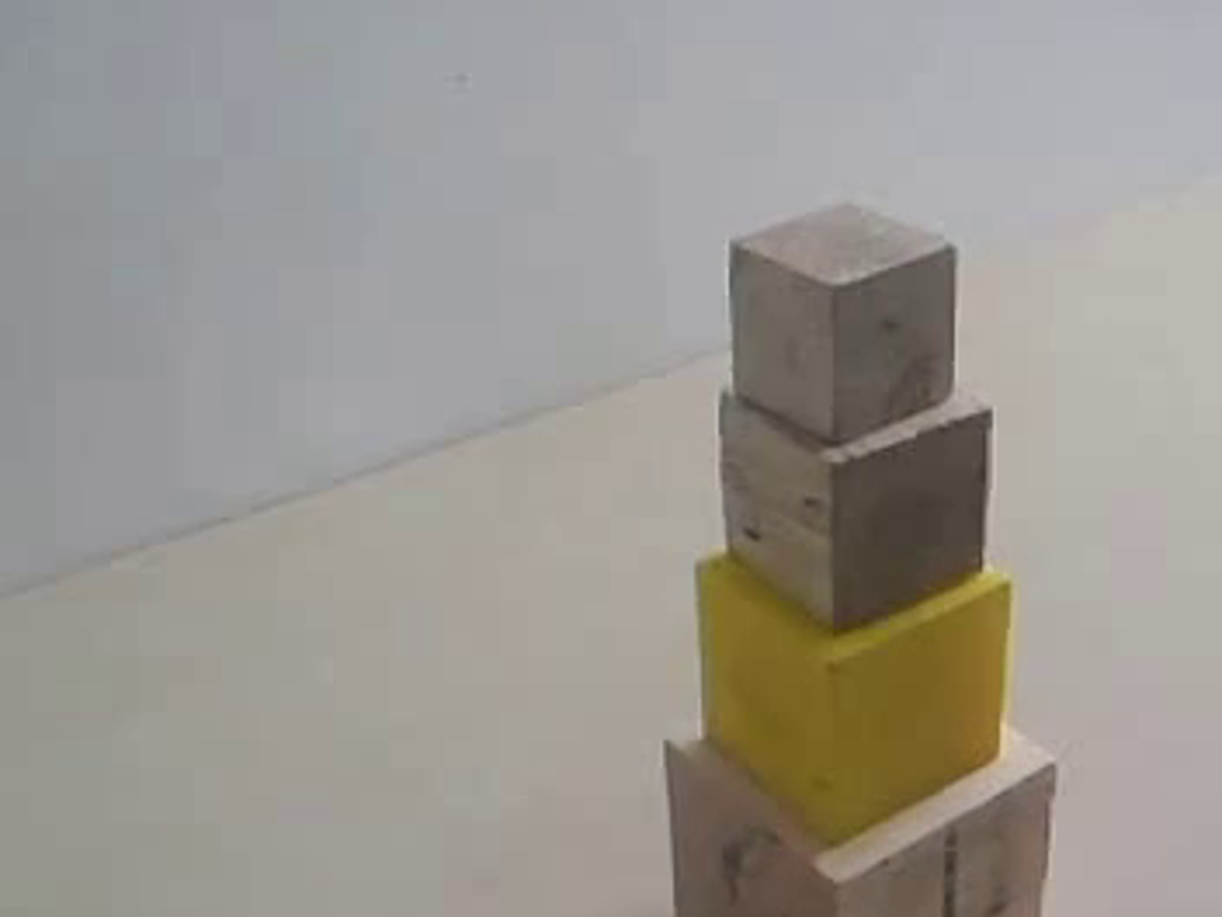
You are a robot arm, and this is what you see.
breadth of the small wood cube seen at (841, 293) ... 52 millimeters
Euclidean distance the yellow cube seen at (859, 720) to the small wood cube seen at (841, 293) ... 108 millimeters
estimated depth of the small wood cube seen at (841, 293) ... 383 millimeters
